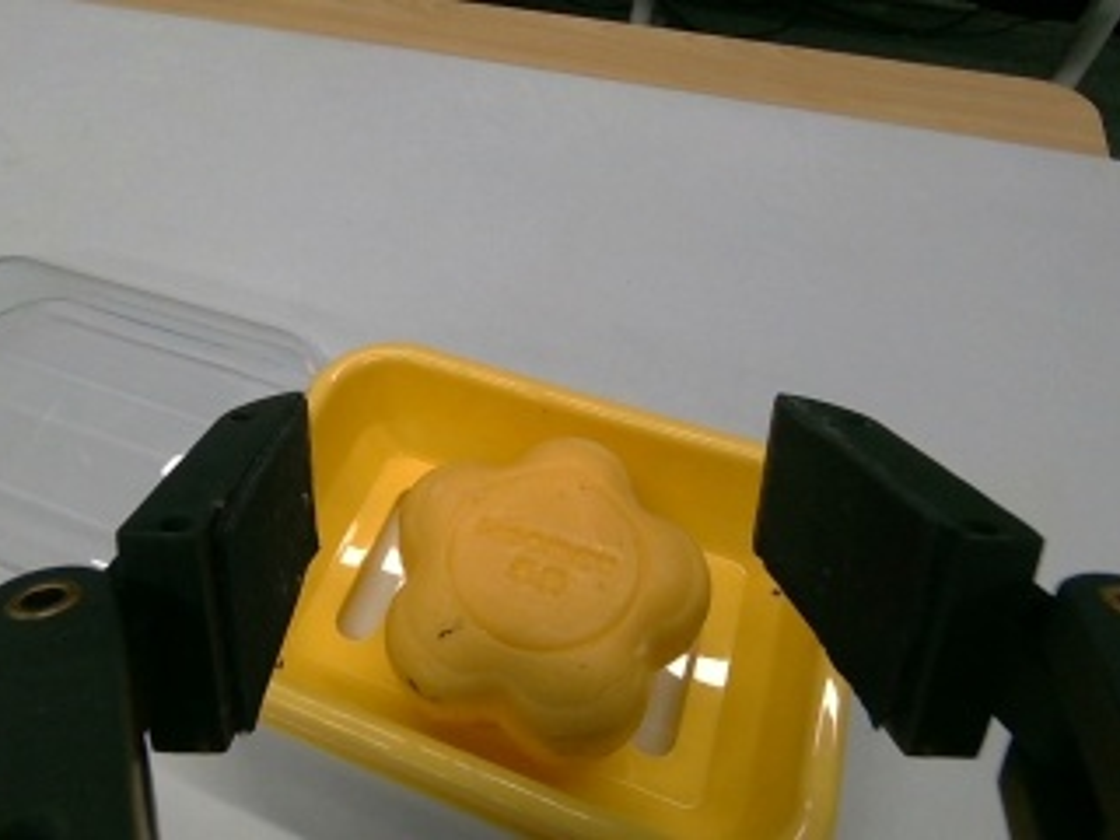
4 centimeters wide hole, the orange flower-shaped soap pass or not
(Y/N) N
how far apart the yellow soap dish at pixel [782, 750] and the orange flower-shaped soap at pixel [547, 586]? Around 5.3 centimeters.
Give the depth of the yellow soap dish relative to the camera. The yellow soap dish sits about 14.1 centimeters away.
